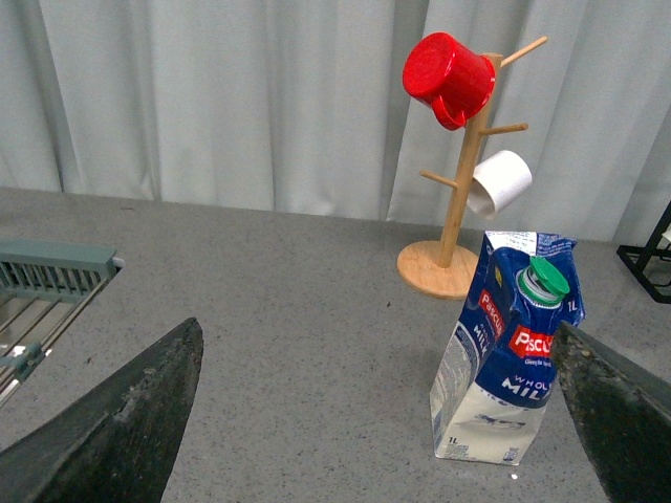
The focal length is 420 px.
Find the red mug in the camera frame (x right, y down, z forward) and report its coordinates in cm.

10.7, -17.5, 40.1

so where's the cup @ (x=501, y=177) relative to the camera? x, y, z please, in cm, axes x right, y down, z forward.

20.8, -10.0, 52.0

